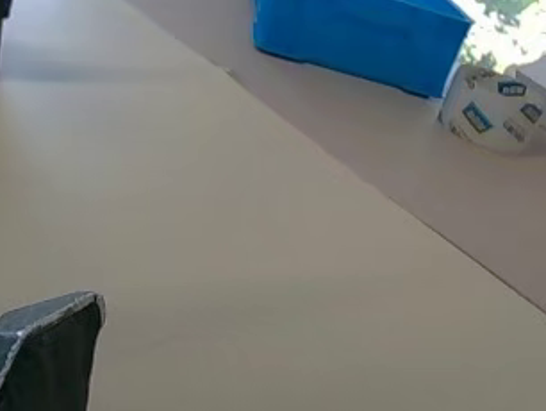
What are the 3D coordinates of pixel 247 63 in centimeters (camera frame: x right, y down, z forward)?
(-2.1, -11.7, 59.1)

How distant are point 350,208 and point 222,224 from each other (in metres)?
0.089

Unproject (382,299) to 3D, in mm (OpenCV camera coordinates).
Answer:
(52, 44, 325)

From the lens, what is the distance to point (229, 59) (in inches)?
22.89

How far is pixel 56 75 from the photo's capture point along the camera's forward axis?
1.477 ft

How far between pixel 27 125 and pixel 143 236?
112 millimetres

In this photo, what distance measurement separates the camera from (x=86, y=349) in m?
0.097

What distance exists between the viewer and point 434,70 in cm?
63.5

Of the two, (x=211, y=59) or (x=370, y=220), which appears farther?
(x=211, y=59)

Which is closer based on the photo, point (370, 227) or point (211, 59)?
point (370, 227)

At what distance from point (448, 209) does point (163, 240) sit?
0.653 feet

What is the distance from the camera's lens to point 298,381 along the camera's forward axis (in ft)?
0.850

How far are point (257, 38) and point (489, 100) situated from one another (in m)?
0.206

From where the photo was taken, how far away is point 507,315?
0.342 meters

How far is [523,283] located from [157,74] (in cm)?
28.9

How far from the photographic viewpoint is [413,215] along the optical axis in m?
0.417

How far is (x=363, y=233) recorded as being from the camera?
1.243 feet

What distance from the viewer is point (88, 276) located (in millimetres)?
282

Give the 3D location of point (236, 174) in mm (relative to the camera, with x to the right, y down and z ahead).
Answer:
(-20, -17, 399)

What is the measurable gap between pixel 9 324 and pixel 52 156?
291 mm
